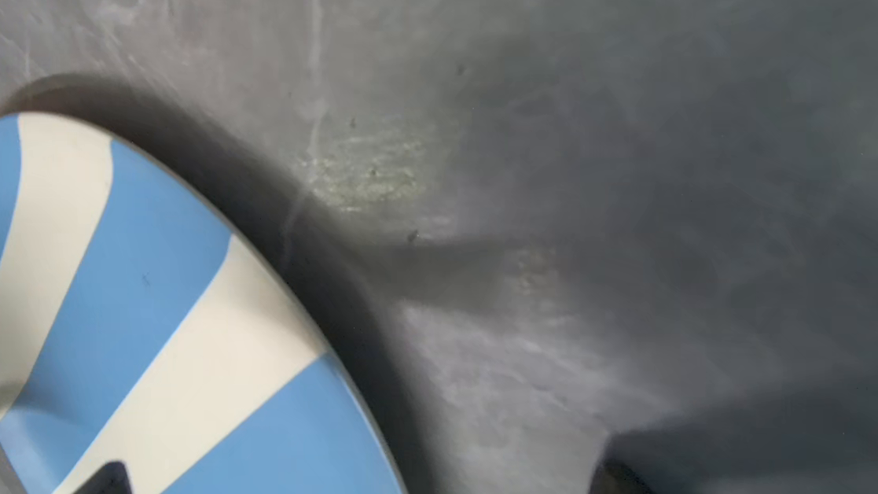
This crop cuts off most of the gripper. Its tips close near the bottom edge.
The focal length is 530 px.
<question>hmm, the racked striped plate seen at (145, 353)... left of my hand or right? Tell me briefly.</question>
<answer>Left, judging by the image.</answer>
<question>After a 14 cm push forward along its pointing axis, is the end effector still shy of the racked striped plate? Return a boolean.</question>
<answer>false</answer>
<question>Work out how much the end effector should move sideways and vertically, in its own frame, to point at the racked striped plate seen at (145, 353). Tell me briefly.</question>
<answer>Shift 6.0 cm to the left and 2.1 cm down.</answer>
